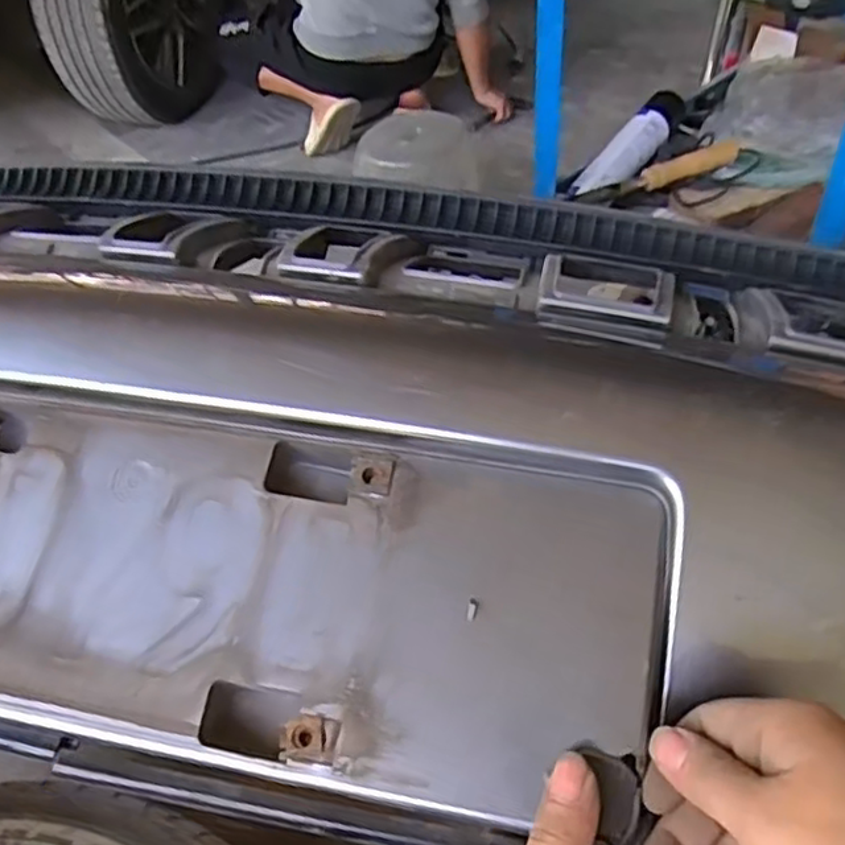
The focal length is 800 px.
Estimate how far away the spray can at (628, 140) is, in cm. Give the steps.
Edge pixels: (671, 90), (570, 198)
Real size ≈ 18.2 cm
Size in pixels = √((671 - 570)² + (198 - 90)²) = 148 px
Depth = focal length × real size / size in pixels = 800 × 18.2 / 148 = 98.4 cm
